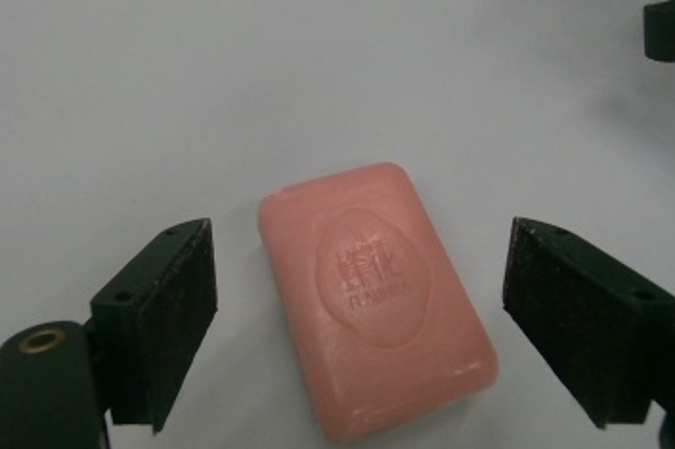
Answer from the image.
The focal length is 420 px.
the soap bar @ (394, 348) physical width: 5 cm
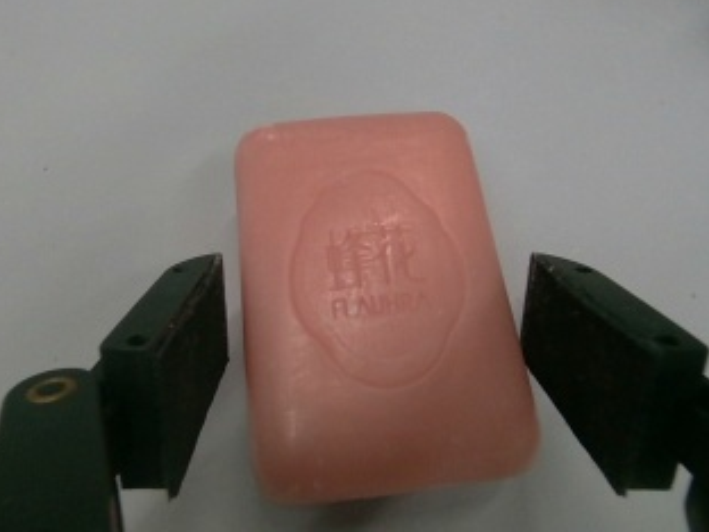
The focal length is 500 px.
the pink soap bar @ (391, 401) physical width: 5 cm
